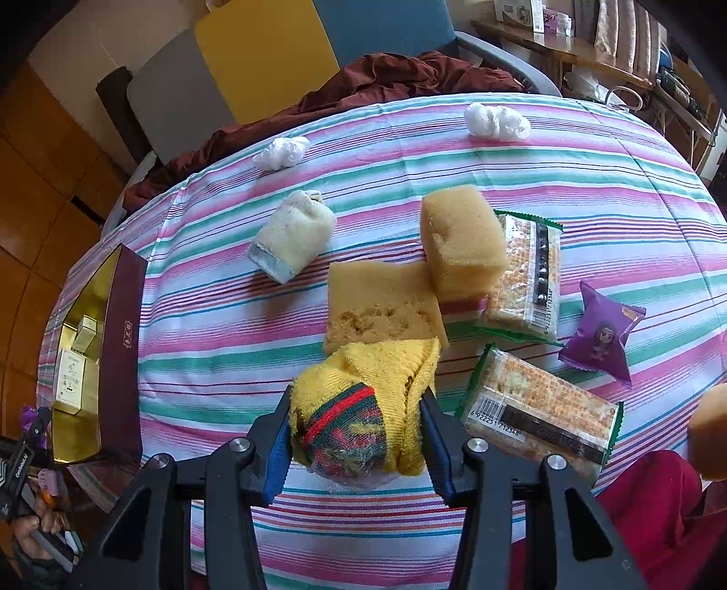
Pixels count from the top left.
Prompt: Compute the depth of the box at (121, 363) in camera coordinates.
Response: Estimated at 21.7 cm.

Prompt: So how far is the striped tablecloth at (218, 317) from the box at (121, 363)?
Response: That's roughly 13.7 cm.

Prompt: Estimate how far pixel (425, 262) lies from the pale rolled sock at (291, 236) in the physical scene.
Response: About 9.7 cm.

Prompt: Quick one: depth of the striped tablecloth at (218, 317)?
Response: 23.1 cm or so.

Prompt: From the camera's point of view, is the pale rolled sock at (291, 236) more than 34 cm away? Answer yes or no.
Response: no

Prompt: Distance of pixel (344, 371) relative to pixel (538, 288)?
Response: About 12.9 cm, straight-line.

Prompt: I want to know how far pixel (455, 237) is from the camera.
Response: It's about 13.2 cm away.

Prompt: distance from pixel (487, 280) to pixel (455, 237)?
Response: The distance is about 2.8 cm.

